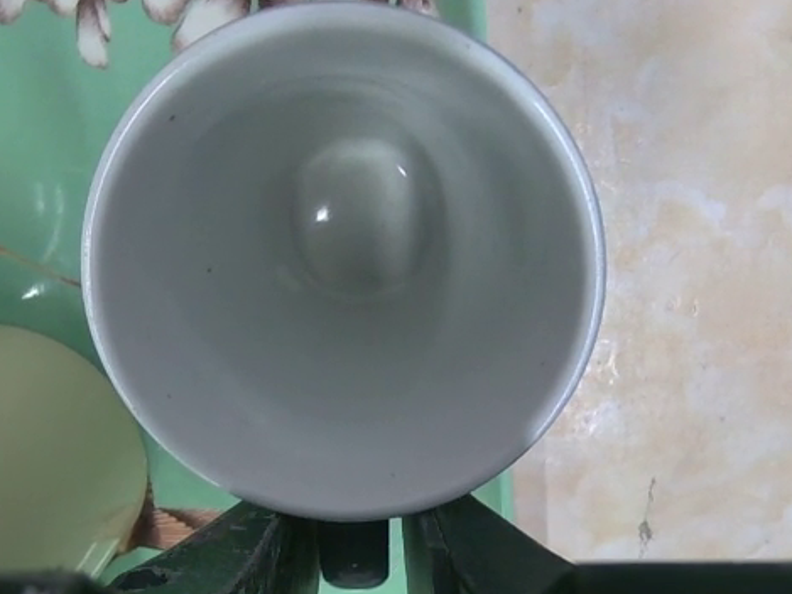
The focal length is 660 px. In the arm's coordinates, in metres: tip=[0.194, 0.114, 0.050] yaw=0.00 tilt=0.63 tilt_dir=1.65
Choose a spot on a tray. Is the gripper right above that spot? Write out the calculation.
Tray: at (0, 73)
Where the gripper would land: (364, 464)
Gap right in the image ≈ -0.092 m
Gap up in the image ≈ 0.087 m
Image right, in the arm's axes = (cos(yaw), sin(yaw)) = (cos(0.00), sin(0.00)) = (1.000, 0.000)
Image up, in the arm's axes = (-sin(yaw), cos(yaw)) = (0.000, 1.000)
Move = gap right × image right + gap up × image up = -0.092 × (1.000, 0.000) + 0.087 × (0.000, 1.000) = (-0.092, 0.087) m
Target = tip + move = (0.194, 0.114) + (-0.092, 0.087) = (0.102, 0.201) m
Distance to move = √((-0.092)² + 0.087²) = 0.127 m
Lined up (within 0.02 m)? 0.127 ≥ 0.02, so no
